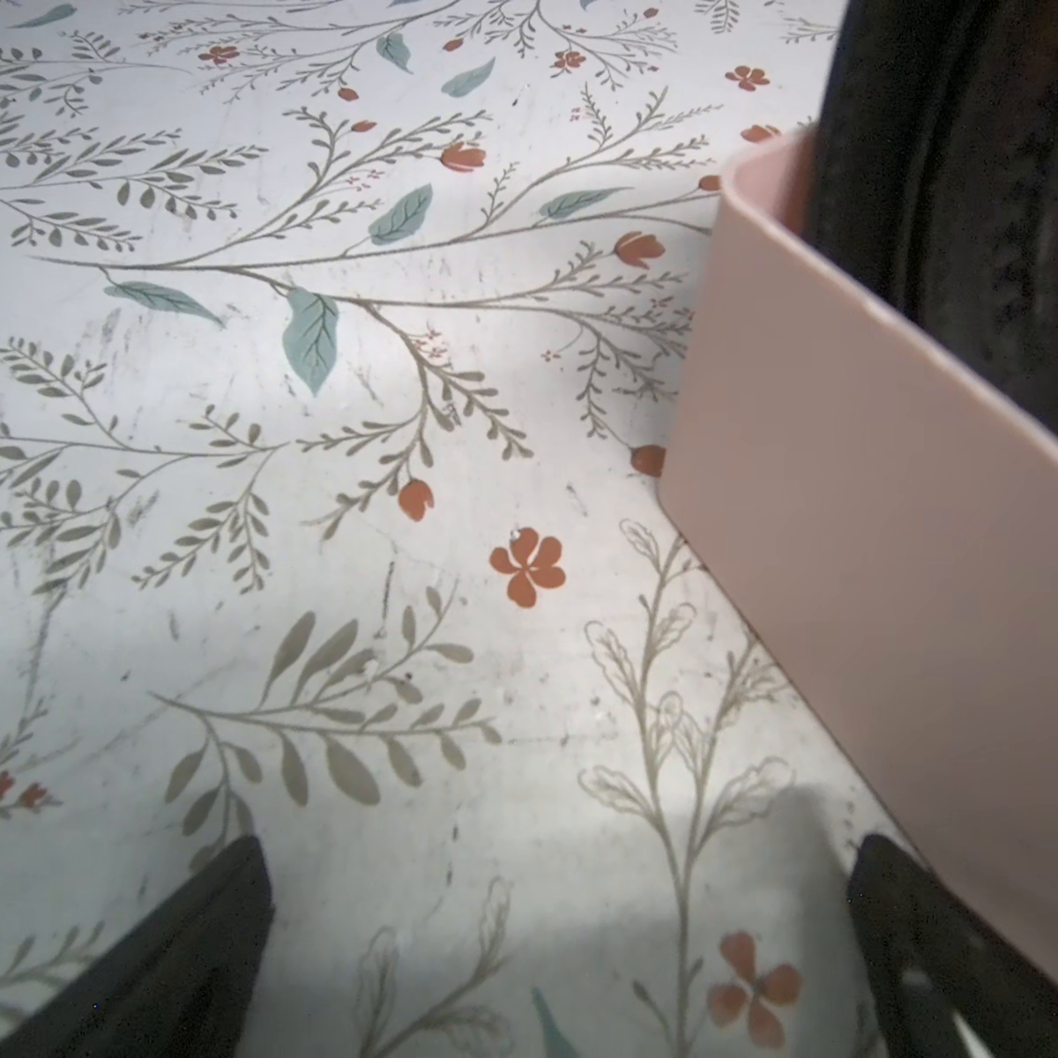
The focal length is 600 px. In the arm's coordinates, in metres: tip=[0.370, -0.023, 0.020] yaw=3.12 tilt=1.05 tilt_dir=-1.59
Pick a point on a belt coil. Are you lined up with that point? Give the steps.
Belt coil: pixel (948, 184)
Going straight down, the gripper lands at: (558, 870)
Error right in the image ≈ 0.051 m
Error up in the image ≈ 0.065 m
Image right, in the arm's axes = (cos(yaw), sin(yaw)) = (cos(3.12), sin(3.12)) = (-1.000, 0.022)
Image up, in the arm's axes = (-sin(yaw), cos(yaw)) = (-0.022, -1.000)
Move = error right × image right + error up × image up = 0.051 × (-1.000, 0.022) + 0.065 × (-0.022, -1.000) = (-0.052, -0.064) m
Goal = tip + move = (0.370, -0.023) + (-0.052, -0.064) = (0.318, -0.087) m
Distance to move = √((-0.052)² + (-0.064)²) = 0.082 m
Lined up (within 0.02 m)? 0.082 ≥ 0.02, so no
